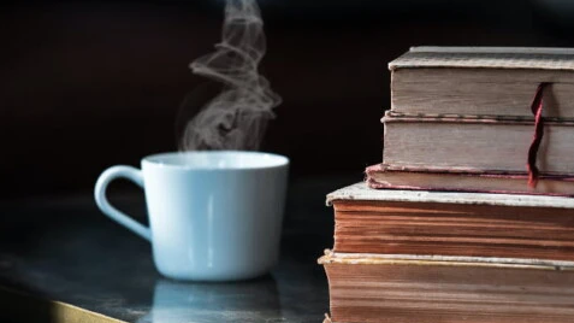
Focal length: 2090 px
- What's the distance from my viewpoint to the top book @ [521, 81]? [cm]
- 111.7 cm
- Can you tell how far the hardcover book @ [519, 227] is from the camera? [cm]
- 110.8 cm
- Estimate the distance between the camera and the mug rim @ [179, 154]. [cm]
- 135.3 cm
